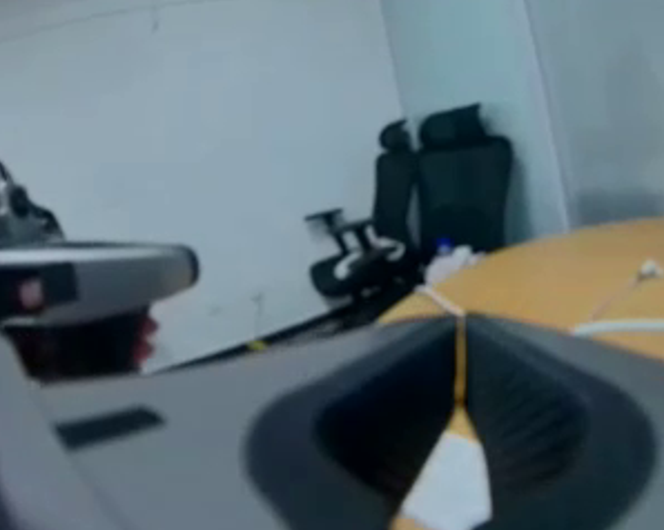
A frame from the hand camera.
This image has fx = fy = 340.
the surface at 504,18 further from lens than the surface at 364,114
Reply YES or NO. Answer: NO
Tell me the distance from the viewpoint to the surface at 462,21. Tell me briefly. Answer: Roughly 102 centimeters from the viewpoint.
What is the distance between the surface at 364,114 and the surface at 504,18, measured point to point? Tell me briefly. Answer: It comes to 117 centimeters.
